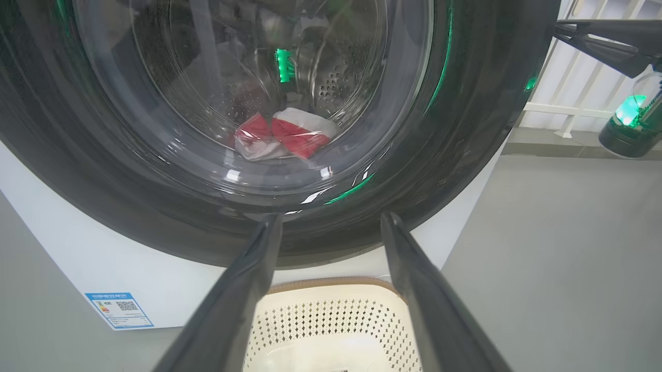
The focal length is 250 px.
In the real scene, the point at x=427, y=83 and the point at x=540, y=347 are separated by 59.6 cm, point to point.
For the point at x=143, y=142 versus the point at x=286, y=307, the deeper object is the point at x=286, y=307.
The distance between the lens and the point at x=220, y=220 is 29.9 cm.
